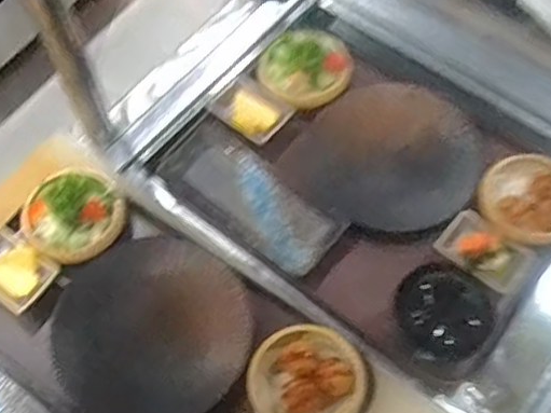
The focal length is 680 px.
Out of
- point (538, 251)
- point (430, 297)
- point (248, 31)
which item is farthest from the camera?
point (248, 31)

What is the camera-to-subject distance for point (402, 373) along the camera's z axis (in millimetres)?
716

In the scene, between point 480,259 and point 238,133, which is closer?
point 480,259

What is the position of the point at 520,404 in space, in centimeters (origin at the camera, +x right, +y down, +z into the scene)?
(24.7, 20.1, 68.8)

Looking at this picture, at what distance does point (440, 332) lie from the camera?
65.0cm

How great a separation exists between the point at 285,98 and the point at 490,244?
0.288 m

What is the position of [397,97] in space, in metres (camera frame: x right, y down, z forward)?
(0.146, -0.130, 0.833)

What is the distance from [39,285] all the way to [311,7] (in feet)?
1.629

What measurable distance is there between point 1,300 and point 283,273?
29.1 centimetres

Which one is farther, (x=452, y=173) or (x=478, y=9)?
(x=478, y=9)

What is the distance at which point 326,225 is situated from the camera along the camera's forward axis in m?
0.757

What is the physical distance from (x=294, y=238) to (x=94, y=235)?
215 millimetres

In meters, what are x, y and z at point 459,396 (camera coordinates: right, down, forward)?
(0.189, 0.196, 0.699)

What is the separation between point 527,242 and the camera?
2.367 ft

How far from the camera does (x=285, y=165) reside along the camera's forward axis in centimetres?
79.8

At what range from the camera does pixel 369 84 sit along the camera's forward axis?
837 mm

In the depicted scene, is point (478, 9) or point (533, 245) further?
point (478, 9)

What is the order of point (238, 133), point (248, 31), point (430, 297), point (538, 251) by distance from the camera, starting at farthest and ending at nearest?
point (248, 31), point (238, 133), point (538, 251), point (430, 297)

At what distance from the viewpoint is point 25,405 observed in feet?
2.154

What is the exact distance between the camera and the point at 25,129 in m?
1.806

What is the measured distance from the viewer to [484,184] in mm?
764

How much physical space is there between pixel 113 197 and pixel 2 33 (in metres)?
1.073

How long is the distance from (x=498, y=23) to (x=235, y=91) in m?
1.290
